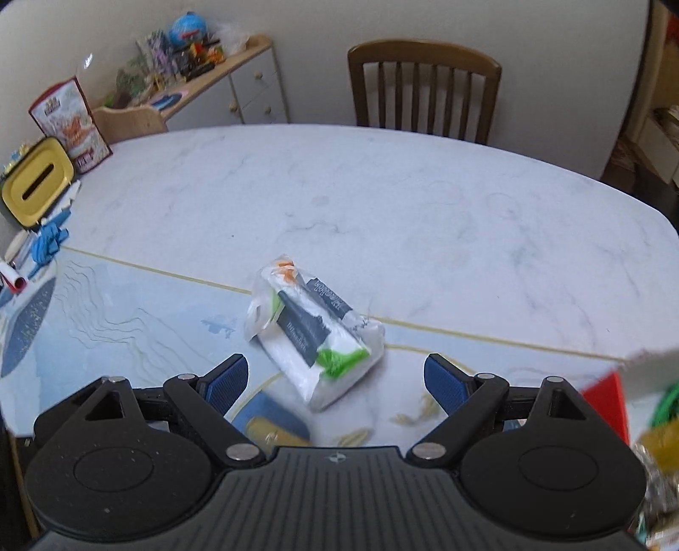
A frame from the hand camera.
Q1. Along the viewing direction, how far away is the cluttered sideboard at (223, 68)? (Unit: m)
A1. 0.720 meters.

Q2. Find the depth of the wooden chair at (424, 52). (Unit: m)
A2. 0.712 meters.

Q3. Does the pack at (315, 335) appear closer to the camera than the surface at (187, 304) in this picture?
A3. Yes.

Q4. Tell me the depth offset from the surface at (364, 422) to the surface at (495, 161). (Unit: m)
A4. 0.156 meters.

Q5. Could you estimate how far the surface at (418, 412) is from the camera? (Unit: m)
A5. 0.213 meters.

